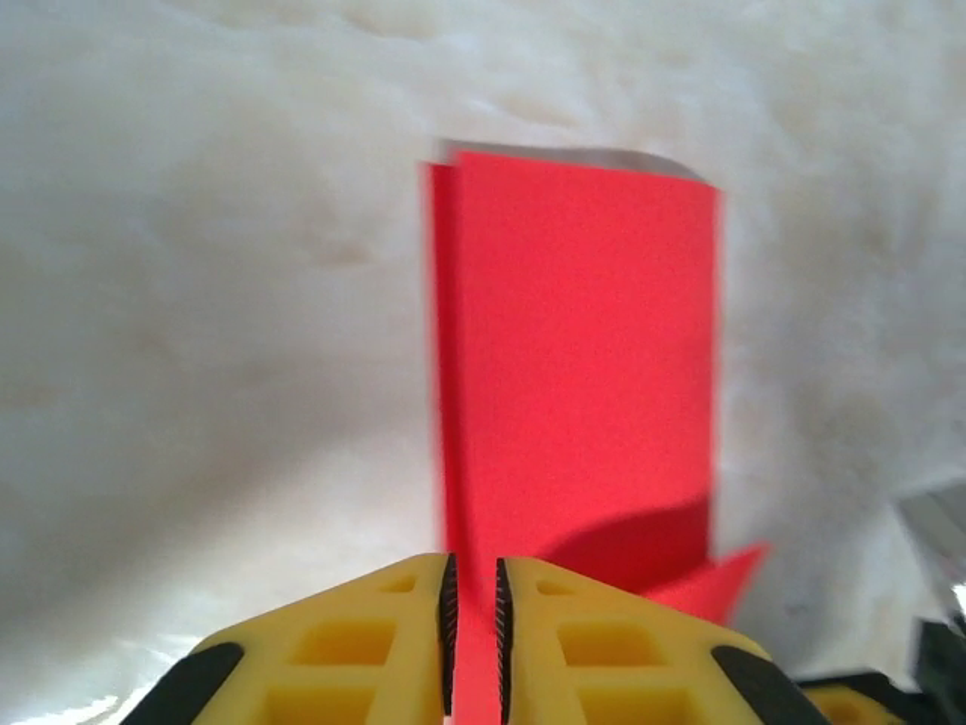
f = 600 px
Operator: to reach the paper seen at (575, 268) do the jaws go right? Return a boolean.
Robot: true
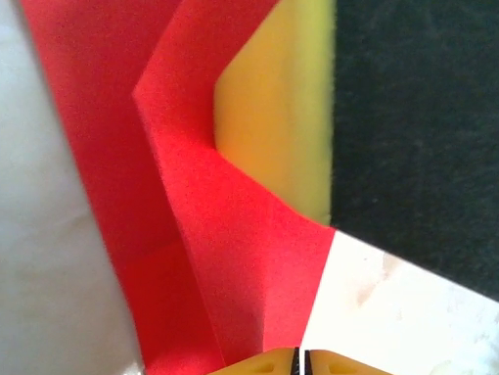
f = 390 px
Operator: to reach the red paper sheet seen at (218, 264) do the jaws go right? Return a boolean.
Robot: false
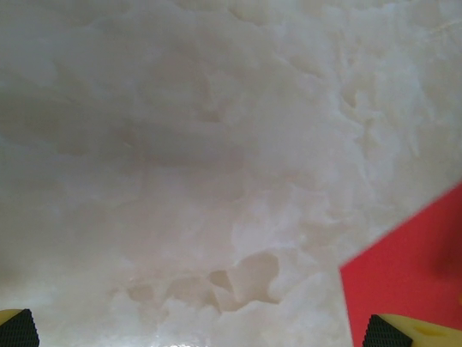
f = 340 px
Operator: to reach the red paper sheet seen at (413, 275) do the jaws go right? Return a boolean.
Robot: true
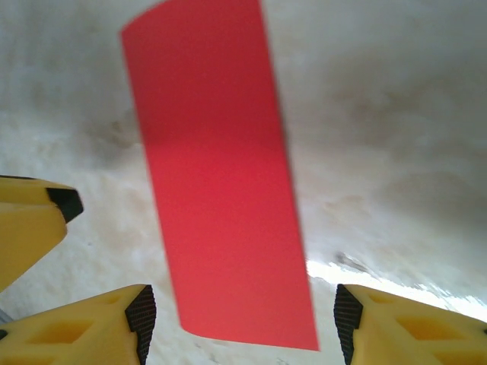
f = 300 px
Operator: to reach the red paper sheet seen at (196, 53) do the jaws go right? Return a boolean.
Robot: false
